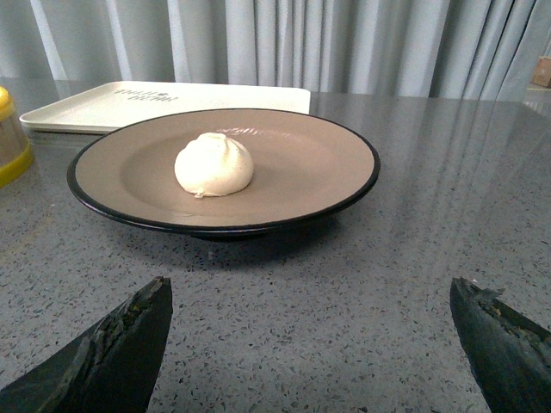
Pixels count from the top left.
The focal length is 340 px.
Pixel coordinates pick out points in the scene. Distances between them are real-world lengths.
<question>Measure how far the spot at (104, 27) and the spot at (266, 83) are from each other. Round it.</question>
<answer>~35 cm.</answer>
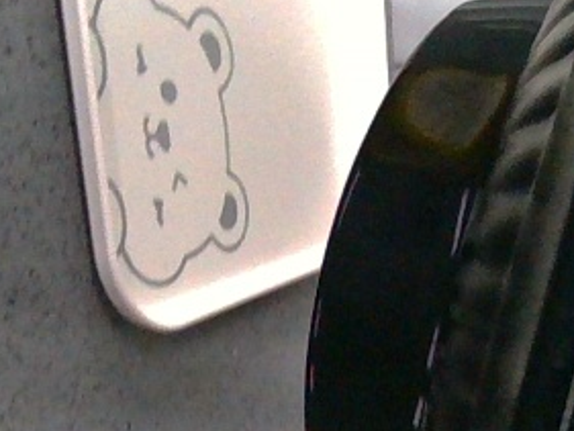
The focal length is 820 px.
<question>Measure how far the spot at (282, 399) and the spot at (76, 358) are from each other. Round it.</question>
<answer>~16 cm.</answer>
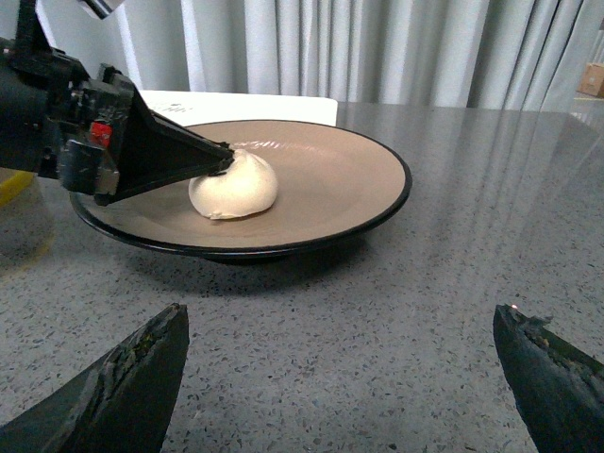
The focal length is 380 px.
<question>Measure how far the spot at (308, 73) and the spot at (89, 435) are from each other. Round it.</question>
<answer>~67 cm.</answer>
